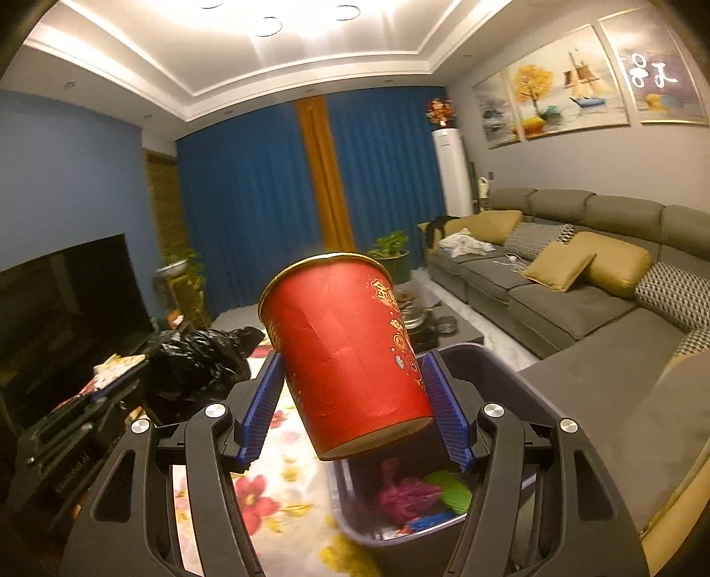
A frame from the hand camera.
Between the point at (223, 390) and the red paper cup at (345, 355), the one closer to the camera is the red paper cup at (345, 355).
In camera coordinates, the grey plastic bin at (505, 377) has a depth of 28 centimeters.
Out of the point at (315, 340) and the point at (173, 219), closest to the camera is the point at (315, 340).
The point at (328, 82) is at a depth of 242 centimeters.
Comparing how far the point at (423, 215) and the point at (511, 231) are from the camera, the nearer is the point at (511, 231).
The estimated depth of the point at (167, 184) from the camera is 253 centimeters.
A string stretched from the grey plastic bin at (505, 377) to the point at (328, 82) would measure 327 centimeters.
